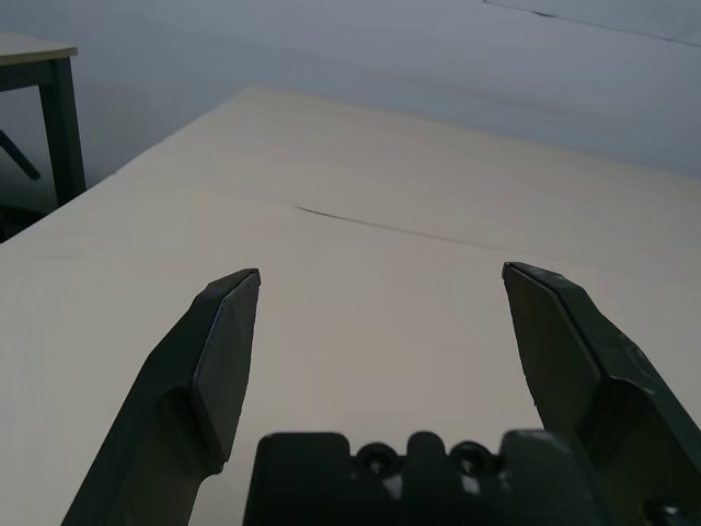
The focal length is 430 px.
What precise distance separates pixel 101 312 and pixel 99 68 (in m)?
1.010

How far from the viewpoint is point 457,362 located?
0.278 metres

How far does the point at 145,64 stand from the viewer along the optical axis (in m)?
0.986

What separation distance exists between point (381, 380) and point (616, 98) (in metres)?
0.888

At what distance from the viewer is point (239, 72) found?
0.953m

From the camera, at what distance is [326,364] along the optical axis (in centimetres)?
25.3

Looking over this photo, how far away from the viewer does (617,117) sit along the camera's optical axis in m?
0.870

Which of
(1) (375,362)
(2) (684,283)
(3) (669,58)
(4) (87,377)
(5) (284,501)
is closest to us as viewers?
(5) (284,501)

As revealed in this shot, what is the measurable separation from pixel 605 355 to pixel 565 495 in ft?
0.109

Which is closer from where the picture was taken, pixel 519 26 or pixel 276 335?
pixel 276 335

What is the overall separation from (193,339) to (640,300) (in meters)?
0.431

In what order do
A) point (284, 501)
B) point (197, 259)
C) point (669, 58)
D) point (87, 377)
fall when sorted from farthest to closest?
point (669, 58) > point (197, 259) > point (87, 377) > point (284, 501)

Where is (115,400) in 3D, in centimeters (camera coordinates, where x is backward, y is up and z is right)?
(-20.4, -6.6, -11.1)

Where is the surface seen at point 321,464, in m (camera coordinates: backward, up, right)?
(-0.061, -0.029, -0.004)

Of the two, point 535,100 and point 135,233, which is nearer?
point 135,233

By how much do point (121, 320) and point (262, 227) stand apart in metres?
0.155

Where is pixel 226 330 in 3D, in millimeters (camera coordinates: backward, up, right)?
(-96, -15, -27)

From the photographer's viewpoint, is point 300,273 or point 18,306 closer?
point 18,306

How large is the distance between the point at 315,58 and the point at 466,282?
2.373 feet

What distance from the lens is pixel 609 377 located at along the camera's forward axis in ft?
0.243

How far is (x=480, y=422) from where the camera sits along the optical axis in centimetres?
23.9

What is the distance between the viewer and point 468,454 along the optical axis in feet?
0.201

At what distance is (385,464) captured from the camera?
6.2cm
